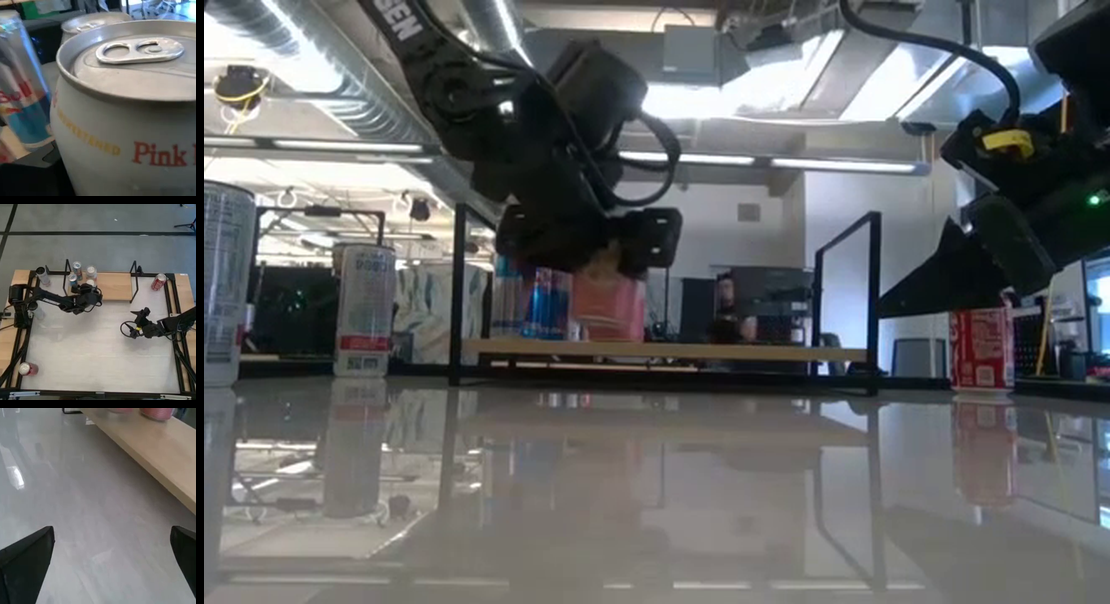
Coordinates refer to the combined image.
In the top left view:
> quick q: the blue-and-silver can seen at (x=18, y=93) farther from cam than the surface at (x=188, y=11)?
No
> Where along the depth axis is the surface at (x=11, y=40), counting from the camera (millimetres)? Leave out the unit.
142
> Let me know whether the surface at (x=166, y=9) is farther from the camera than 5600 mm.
No
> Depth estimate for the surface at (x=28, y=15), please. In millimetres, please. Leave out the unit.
2468
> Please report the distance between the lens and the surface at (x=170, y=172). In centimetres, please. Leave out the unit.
4.6
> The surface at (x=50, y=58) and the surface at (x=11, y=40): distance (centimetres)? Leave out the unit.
253.4
